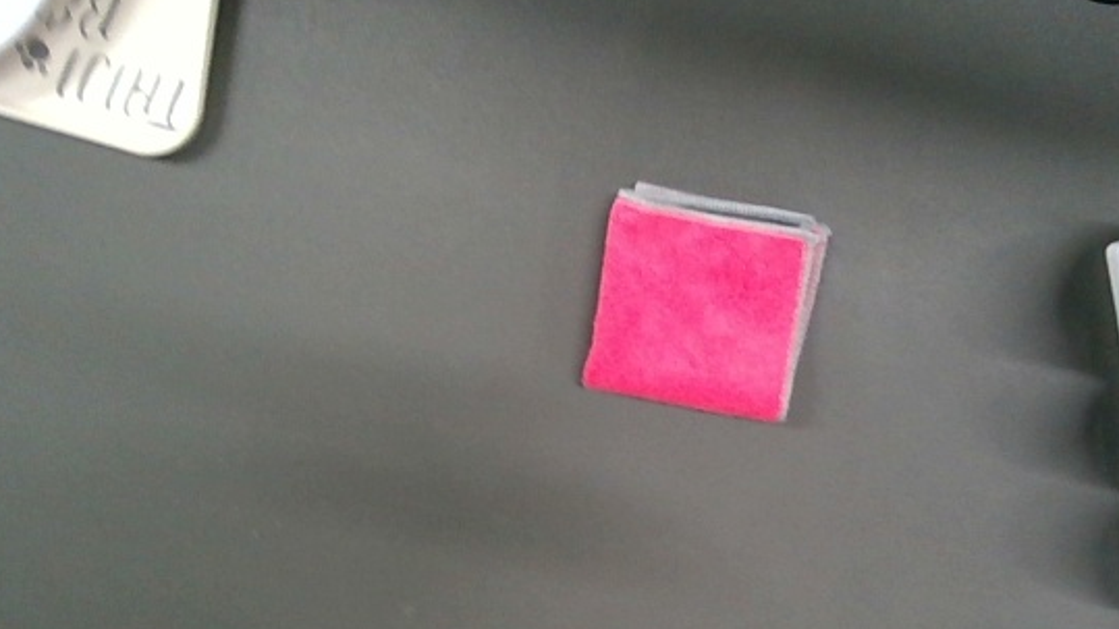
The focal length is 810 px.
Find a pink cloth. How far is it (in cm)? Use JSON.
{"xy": [708, 287], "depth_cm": 46.1}
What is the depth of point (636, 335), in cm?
46.8
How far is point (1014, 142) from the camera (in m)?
0.449
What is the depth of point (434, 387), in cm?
49.9
